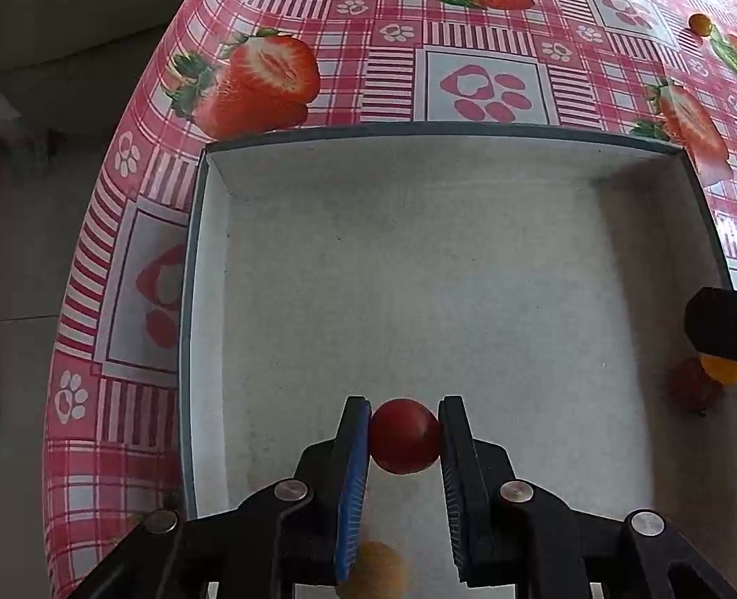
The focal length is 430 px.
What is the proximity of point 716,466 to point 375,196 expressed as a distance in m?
0.193

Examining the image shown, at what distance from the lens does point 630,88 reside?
0.671 ft

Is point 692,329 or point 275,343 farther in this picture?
point 275,343

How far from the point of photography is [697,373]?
0.449 feet

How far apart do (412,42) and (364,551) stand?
0.251 m

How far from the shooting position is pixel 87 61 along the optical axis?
1.946 feet

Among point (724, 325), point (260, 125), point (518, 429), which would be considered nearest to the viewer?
point (724, 325)

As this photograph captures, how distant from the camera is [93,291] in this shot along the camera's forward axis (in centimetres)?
13.6

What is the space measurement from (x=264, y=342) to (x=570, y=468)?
0.424 feet

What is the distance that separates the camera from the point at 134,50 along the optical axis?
0.602m

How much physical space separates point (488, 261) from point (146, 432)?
0.154 m

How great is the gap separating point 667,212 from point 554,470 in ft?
0.426

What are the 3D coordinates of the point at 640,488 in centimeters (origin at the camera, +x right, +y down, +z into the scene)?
(11.1, 7.9, 13.9)

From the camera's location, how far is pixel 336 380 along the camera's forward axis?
0.158 m

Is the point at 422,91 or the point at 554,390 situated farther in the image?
the point at 422,91

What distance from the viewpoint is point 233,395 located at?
0.158m

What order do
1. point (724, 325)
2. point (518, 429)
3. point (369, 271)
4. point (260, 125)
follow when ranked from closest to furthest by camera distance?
point (724, 325), point (518, 429), point (369, 271), point (260, 125)

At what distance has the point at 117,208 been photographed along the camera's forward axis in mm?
147

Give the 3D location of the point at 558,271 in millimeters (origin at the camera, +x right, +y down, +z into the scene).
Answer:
(80, -12, 167)

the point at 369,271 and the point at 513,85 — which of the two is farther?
the point at 513,85

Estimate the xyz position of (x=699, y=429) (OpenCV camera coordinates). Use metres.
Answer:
(0.144, 0.058, 0.141)

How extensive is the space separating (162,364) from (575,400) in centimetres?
16.5

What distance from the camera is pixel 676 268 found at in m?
0.160
